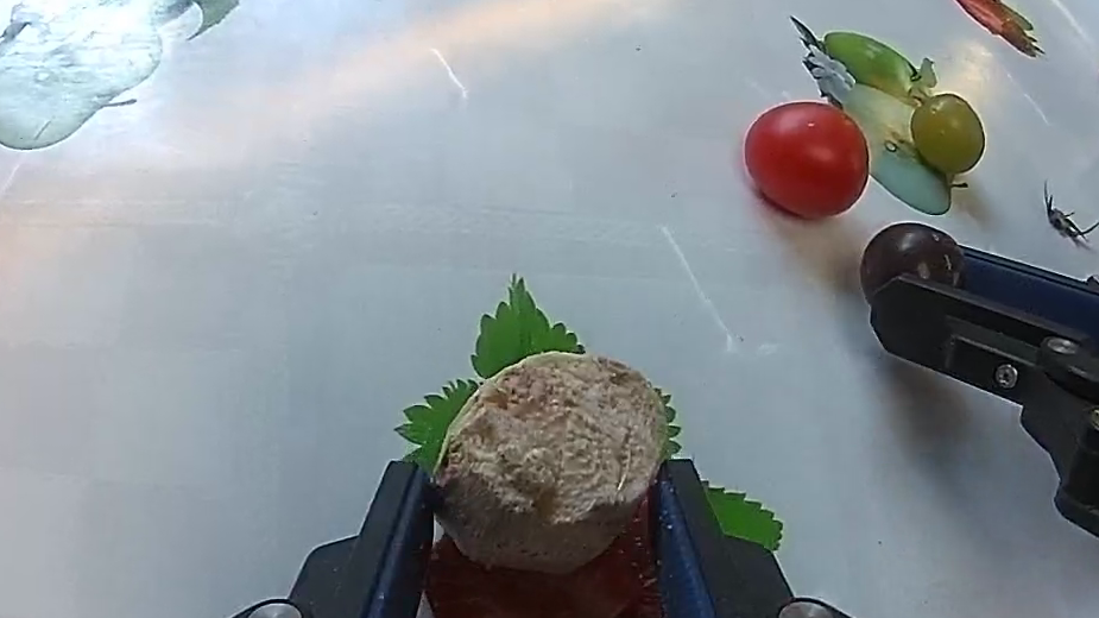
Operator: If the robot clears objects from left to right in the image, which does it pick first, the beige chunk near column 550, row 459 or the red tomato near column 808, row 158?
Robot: the beige chunk
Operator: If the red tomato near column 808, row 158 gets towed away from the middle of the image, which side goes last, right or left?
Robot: left
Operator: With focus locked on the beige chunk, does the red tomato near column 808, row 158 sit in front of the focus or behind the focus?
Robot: behind the focus
